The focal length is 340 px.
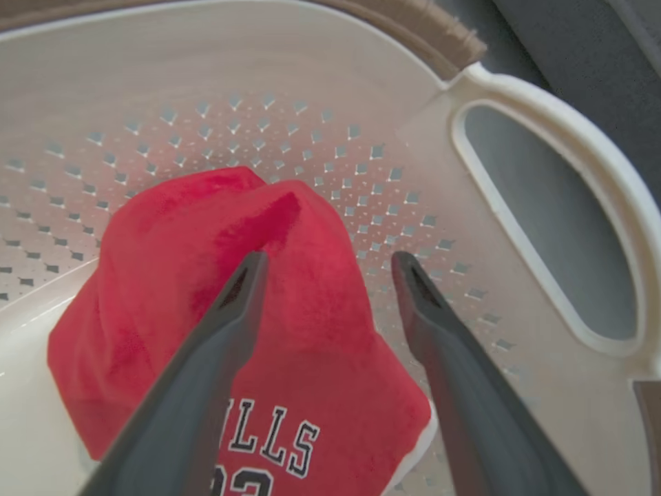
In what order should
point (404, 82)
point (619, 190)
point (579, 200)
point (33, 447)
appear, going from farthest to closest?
point (579, 200) → point (33, 447) → point (404, 82) → point (619, 190)

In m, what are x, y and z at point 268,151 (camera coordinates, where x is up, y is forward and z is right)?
(0.040, 0.140, -0.026)

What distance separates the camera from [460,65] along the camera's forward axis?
87 mm

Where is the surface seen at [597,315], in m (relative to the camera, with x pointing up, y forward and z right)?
(-0.067, 0.321, 0.266)

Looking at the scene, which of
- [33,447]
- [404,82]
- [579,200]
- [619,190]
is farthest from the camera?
[579,200]

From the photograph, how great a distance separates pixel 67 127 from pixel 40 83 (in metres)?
0.017

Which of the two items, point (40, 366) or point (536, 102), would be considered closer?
point (536, 102)

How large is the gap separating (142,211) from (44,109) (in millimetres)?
47

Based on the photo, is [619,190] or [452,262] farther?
[452,262]

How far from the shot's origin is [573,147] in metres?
0.076

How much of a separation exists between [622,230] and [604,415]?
0.209 ft

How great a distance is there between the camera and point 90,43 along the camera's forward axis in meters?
0.088

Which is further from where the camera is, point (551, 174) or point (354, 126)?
point (551, 174)

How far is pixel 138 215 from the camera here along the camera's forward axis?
0.440ft

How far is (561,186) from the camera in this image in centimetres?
32.8

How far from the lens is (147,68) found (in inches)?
3.97

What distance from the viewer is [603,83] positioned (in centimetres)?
23.1

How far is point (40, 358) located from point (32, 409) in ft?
0.083

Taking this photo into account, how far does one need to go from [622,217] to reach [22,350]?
256mm

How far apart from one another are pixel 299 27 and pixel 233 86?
3.3cm

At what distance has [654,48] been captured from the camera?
0.634ft

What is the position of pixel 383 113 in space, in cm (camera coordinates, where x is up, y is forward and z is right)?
(4.4, 10.9, 1.8)

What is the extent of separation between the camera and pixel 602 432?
0.102 meters
